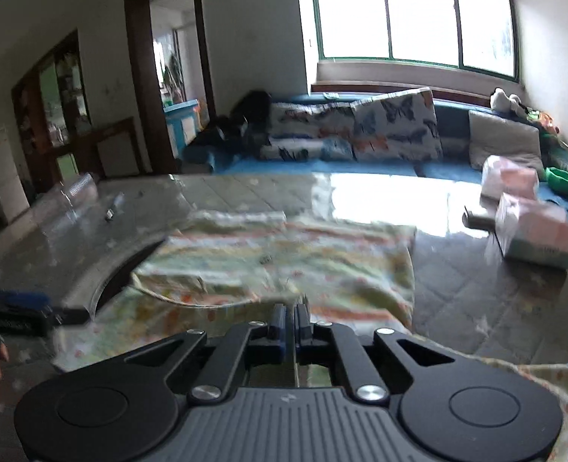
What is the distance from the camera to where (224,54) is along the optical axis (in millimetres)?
1894

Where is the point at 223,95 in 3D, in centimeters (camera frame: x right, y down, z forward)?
(-49.5, -111.2, 207.8)

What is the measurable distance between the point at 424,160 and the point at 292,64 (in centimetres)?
116.9

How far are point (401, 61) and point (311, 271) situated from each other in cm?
260.0

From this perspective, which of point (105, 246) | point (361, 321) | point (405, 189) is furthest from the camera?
point (405, 189)

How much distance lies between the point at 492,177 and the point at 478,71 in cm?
255.8

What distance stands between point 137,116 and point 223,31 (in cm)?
122.2

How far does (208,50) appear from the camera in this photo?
189.5cm

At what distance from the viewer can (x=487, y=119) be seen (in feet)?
4.65

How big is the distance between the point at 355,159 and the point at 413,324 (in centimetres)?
156.6

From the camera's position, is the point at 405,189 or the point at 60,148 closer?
the point at 405,189

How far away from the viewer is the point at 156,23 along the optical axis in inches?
112.79

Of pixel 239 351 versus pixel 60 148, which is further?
pixel 60 148

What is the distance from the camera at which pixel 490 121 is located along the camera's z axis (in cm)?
141.0

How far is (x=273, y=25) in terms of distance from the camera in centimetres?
169.1

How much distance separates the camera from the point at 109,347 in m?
0.23

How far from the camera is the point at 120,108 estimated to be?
2.34m

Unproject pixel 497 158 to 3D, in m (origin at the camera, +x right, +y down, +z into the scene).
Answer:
(0.419, -0.149, 0.421)

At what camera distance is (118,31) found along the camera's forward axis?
189.2 cm

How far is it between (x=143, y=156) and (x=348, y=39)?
2379 mm

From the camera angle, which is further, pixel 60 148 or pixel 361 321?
pixel 60 148

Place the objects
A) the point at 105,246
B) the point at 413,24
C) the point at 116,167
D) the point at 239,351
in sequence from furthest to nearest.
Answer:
the point at 116,167, the point at 413,24, the point at 105,246, the point at 239,351

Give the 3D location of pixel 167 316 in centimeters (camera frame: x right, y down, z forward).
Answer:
(-11.5, 8.3, 24.9)
